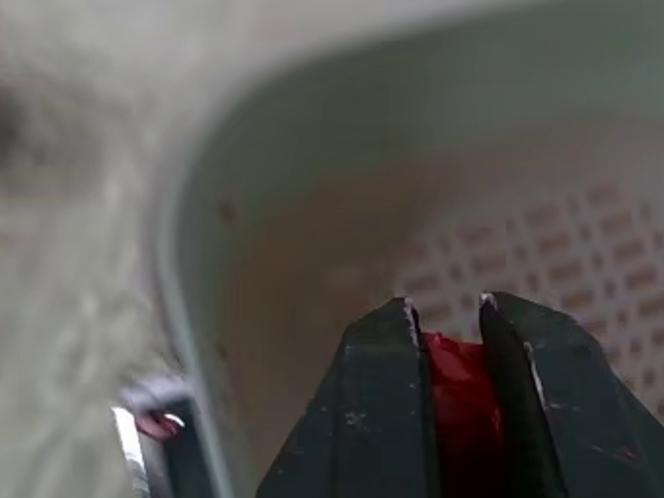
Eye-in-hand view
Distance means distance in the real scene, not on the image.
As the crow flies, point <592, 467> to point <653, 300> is 13.8 cm.
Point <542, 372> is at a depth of 7.1 cm.
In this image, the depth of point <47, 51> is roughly 21.1 cm.
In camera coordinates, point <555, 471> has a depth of 6.1 cm.
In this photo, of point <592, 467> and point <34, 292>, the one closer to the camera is point <592, 467>.
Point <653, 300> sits 18.6 cm from the camera.
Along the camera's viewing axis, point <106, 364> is 17.9 cm out.
